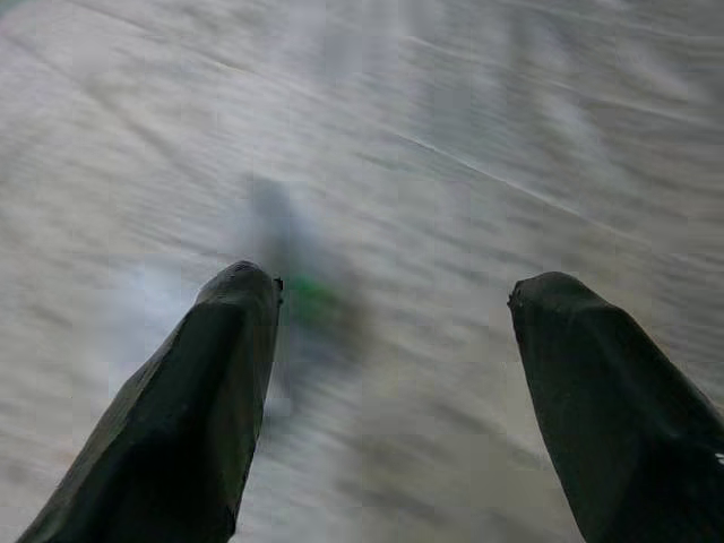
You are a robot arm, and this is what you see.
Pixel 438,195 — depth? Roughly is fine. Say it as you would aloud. twenty-six centimetres
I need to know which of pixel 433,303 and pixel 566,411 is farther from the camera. pixel 433,303
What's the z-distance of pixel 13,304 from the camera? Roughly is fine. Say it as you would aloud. twenty-three centimetres
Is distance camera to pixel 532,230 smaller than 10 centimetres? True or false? false
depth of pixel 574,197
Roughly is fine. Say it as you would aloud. twenty-five centimetres
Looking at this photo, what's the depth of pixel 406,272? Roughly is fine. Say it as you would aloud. twenty-two centimetres
